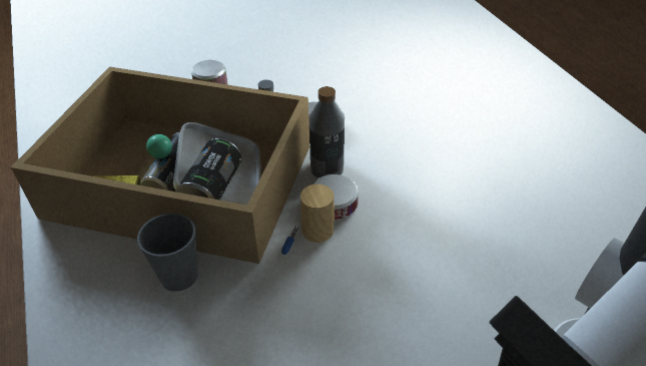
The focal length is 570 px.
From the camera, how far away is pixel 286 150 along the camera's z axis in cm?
96.9

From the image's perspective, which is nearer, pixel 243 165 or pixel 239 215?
pixel 239 215

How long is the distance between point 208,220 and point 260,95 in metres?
0.289

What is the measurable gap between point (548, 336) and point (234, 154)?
0.659 metres

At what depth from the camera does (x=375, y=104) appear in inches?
48.55

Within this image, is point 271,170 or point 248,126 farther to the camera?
point 248,126

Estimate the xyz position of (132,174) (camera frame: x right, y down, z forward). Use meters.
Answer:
(-0.353, -0.015, 1.073)

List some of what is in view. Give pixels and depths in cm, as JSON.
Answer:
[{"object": "ball", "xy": [159, 146], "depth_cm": 99.7}, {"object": "cup", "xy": [166, 241], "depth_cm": 89.1}, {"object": "can", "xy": [211, 169], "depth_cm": 90.6}, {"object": "cylinder", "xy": [316, 213], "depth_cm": 90.4}]

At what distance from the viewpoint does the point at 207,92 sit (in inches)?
42.83

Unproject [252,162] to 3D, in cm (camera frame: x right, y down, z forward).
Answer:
(-13.2, -3.8, 108.0)

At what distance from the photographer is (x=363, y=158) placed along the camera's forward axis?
110.6 cm

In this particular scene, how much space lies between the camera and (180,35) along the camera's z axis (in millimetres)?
1447

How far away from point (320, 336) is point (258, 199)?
8.73 inches

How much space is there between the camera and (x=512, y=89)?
1.272m

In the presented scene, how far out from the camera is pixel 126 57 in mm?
1373

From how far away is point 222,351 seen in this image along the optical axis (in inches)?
31.93

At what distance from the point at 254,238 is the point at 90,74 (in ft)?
2.282

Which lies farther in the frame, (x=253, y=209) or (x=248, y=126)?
(x=248, y=126)
